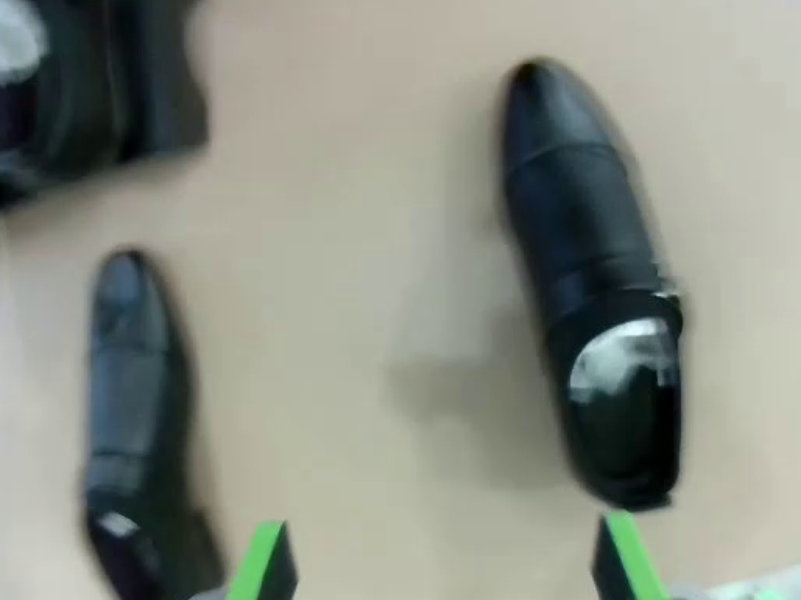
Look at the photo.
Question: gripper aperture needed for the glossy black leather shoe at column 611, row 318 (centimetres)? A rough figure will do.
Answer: 7 centimetres

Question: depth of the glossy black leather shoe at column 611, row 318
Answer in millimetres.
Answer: 269 millimetres

